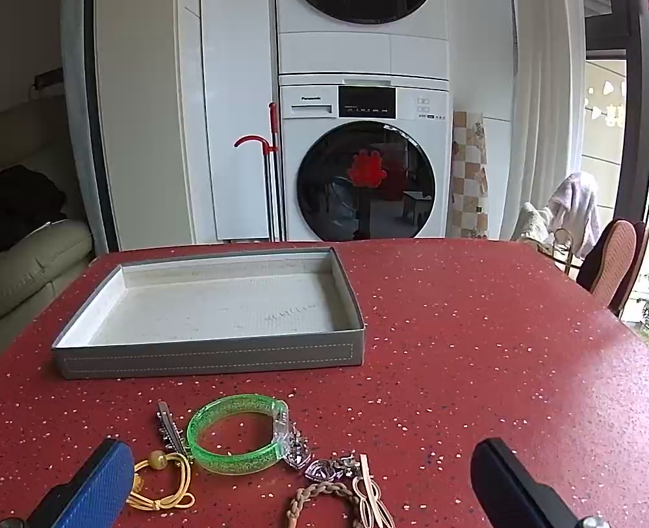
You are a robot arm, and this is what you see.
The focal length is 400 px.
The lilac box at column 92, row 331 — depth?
I don't see a lilac box.
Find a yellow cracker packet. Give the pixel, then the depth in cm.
I can't answer that: there isn't a yellow cracker packet in the photo.
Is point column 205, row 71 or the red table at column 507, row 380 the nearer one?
The red table at column 507, row 380.
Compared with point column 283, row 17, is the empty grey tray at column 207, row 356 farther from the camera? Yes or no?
No.
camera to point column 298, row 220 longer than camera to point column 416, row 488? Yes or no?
Yes.
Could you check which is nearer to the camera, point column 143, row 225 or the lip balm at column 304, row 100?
This image doesn't seem to have a lip balm in it.
